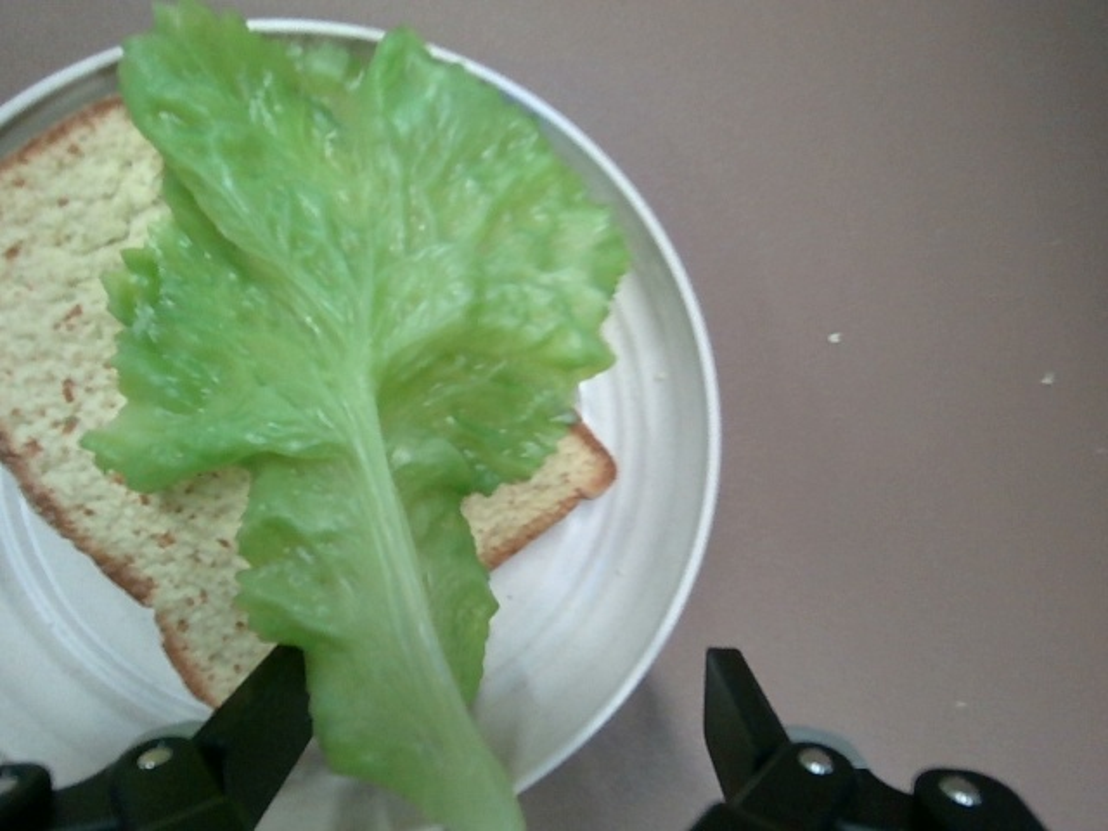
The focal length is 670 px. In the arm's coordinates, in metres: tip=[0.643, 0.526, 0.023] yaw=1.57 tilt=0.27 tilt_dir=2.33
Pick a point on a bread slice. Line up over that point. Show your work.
Bread slice: pixel (85, 362)
Where the gripper would land: (506, 647)
Error right in the picture ≈ -0.097 m
Error up in the picture ≈ 0.072 m
Picture right, in the arm's axes = (cos(yaw), sin(yaw)) = (cos(1.57), sin(1.57)) = (0.001, 1.000)
Picture up, in the arm's axes = (-sin(yaw), cos(yaw)) = (-1.000, 0.001)
Move = error right × picture right + error up × picture up = -0.097 × (0.001, 1.000) + 0.072 × (-1.000, 0.001) = (-0.072, -0.097) m
Goal = tip + move = (0.643, 0.526) + (-0.072, -0.097) = (0.571, 0.429) m
Distance to move = √((-0.072)² + (-0.097)²) = 0.121 m
Lined up to begin with (within 0.02 m)? 0.121 ≥ 0.02, so no
